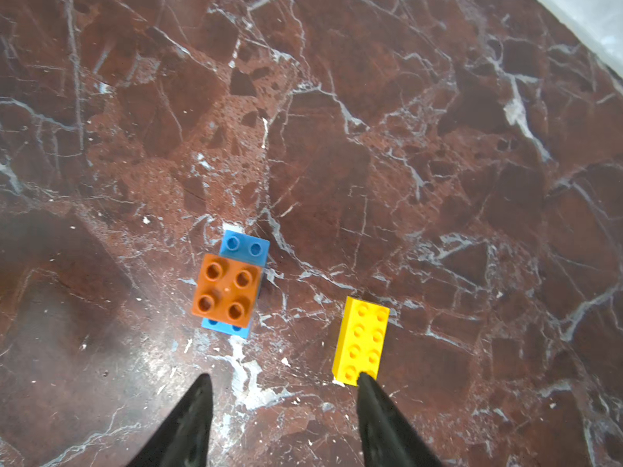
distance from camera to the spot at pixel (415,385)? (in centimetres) 24.6 cm or so.
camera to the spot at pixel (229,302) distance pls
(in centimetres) Somewhere near 13.6 cm.
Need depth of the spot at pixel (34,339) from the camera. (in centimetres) Depth: 20.1 cm.
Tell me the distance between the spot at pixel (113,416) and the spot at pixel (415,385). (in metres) Approximately 0.265 m.
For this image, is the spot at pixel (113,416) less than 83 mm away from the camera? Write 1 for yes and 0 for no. 0
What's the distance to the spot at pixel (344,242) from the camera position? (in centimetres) Around 24.7 cm.
